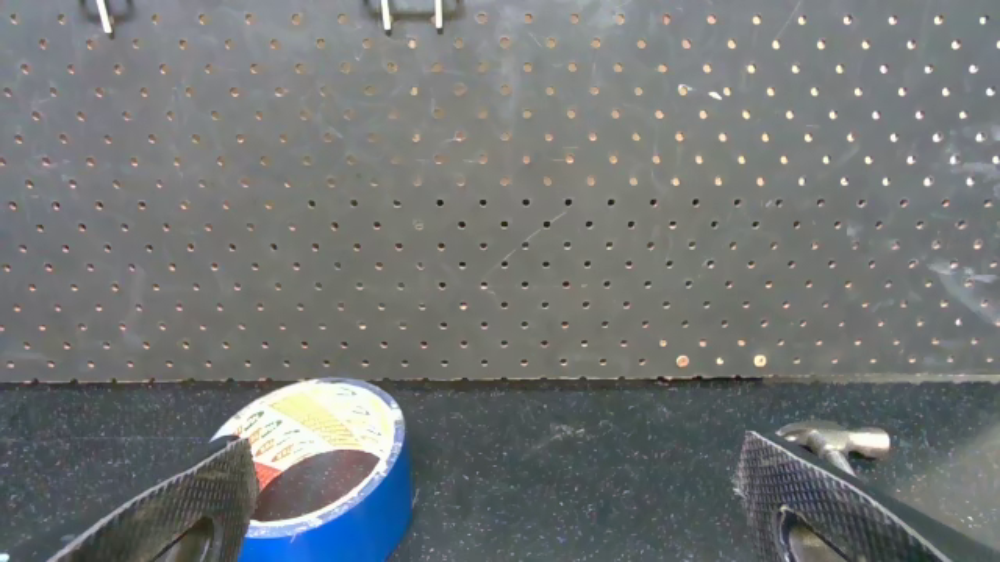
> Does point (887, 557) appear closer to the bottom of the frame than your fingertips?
Yes
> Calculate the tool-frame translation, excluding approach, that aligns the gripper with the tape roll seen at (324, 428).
0.093 m to the left, 0.118 m down
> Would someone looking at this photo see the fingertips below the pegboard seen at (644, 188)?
Yes
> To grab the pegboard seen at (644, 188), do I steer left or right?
Right
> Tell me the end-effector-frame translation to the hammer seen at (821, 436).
0.173 m to the right, 0.129 m down, 0.135 m forward
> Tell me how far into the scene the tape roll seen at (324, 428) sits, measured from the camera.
0.266 m
